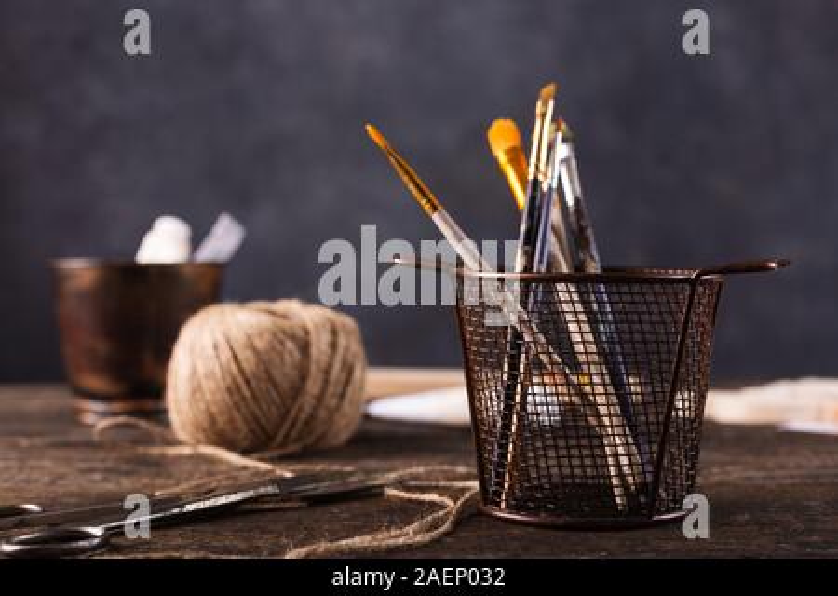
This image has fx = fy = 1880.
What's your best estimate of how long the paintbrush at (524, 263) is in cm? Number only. 17
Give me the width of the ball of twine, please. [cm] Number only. 10
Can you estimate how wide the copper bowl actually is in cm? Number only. 10
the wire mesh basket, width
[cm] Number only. 11
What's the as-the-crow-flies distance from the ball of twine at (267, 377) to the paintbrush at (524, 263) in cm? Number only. 23
